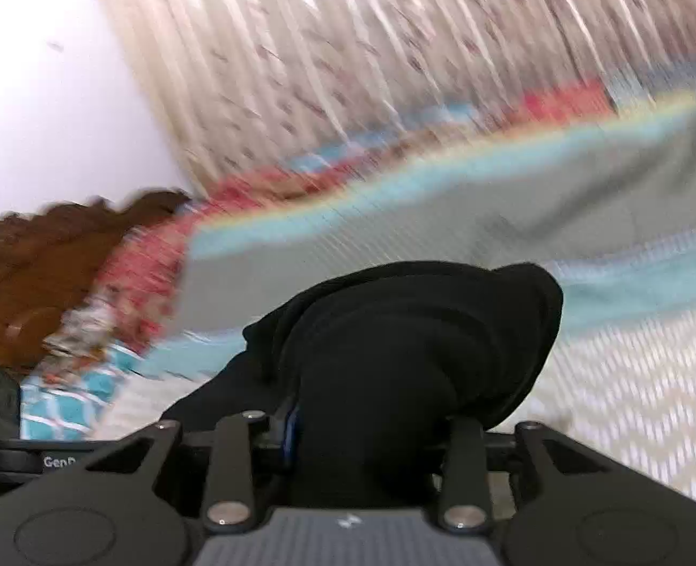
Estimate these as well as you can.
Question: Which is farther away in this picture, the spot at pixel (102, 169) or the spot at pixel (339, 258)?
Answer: The spot at pixel (102, 169).

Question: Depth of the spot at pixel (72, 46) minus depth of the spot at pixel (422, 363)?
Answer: 87.5 centimeters.

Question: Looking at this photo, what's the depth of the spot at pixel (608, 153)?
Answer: 40.1 centimeters.

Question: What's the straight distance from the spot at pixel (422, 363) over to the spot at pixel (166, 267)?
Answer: 98.2 centimeters.

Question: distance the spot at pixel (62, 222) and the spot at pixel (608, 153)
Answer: 137.3 centimeters.

